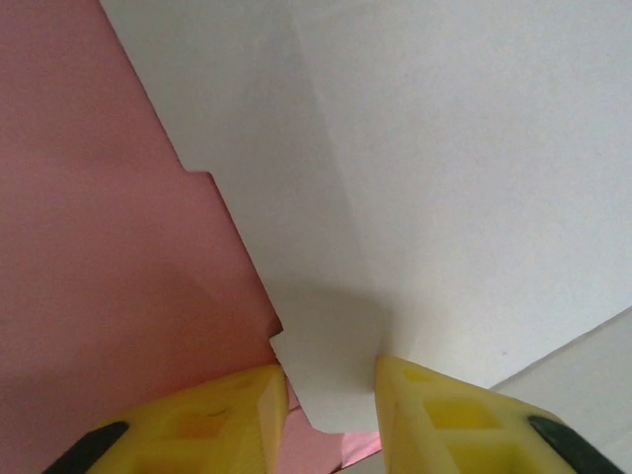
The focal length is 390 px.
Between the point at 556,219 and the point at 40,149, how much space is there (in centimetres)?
11.4

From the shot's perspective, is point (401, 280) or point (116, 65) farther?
point (401, 280)

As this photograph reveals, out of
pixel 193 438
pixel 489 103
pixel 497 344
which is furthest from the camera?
pixel 497 344

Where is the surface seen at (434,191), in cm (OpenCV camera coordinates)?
(2.5, -1.0, 8.3)

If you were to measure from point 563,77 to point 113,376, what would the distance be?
119 millimetres

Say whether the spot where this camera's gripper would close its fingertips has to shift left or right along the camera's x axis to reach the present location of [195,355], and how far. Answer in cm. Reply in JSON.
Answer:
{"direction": "left", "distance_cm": 2.9}

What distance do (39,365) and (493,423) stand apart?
83 millimetres

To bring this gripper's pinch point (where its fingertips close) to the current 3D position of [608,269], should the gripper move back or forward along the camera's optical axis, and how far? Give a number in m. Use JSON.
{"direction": "forward", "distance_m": 0.020}

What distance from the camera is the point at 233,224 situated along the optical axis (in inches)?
2.93

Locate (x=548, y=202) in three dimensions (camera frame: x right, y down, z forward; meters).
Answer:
(0.058, -0.009, 0.096)

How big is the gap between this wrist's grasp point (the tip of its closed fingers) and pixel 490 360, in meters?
0.05

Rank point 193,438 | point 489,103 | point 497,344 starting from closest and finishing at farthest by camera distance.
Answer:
1. point 193,438
2. point 489,103
3. point 497,344

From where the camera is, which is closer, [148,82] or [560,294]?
[148,82]

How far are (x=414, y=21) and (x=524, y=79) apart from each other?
31 millimetres

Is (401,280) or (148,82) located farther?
(401,280)

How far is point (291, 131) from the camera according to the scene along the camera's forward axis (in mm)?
70

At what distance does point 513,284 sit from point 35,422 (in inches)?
4.41

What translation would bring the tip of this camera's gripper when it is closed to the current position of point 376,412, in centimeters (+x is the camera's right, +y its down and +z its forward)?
(1.3, 1.0, 0.4)

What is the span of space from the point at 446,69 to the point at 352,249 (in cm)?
4.1

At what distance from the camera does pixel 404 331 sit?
92mm

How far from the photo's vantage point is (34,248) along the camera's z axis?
0.07m

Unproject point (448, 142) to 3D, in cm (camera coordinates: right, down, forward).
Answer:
(2.7, -2.0, 8.1)

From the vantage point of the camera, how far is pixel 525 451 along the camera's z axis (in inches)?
2.16

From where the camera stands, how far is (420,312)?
0.09 m

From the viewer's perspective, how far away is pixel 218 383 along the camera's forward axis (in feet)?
0.26

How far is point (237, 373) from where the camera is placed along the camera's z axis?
8.4cm

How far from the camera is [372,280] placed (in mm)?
85
